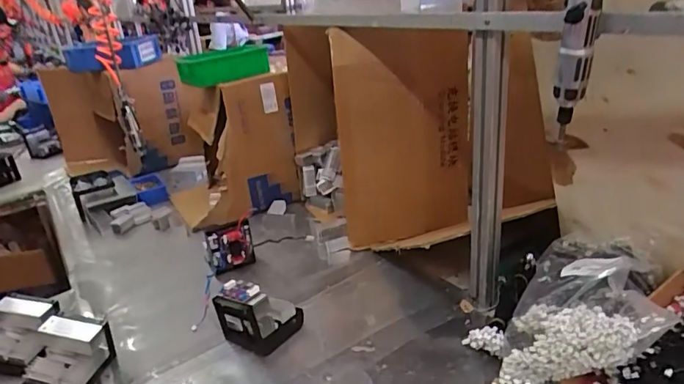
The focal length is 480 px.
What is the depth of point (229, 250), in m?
1.119
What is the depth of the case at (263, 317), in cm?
91.5
